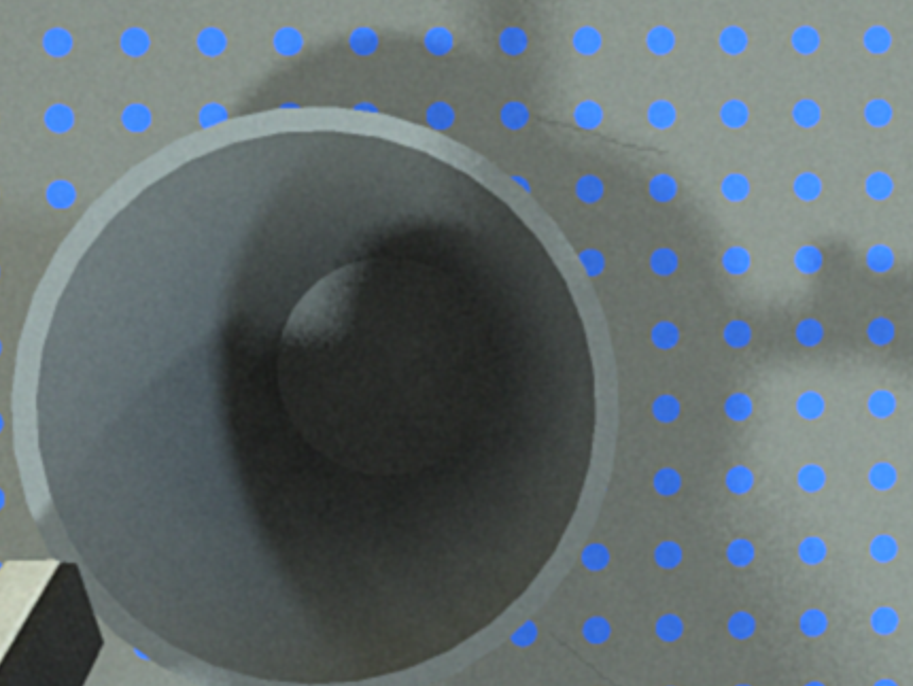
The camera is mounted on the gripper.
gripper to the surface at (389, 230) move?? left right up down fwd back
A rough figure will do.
1 inch left, 0 inches up and 3 inches forward

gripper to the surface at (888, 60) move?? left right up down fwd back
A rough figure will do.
3 inches right, 1 inch up and 5 inches forward

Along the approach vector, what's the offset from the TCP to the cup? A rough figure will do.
approx. 4 inches

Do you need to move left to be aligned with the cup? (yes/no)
yes

